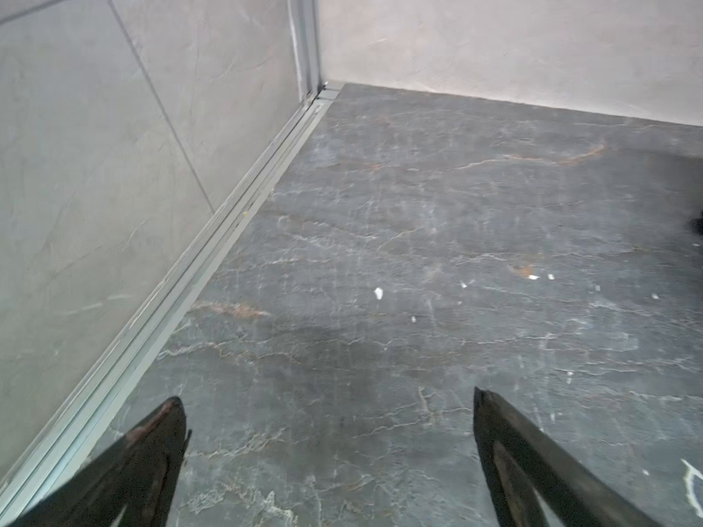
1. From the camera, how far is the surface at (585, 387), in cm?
21.3 centimeters
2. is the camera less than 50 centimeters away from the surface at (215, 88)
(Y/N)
Y
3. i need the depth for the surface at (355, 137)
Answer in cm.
37.6 centimeters
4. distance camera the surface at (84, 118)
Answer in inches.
8.1 inches
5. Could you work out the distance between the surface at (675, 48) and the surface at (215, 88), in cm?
53.0 centimeters
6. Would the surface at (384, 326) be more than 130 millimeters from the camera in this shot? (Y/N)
Y
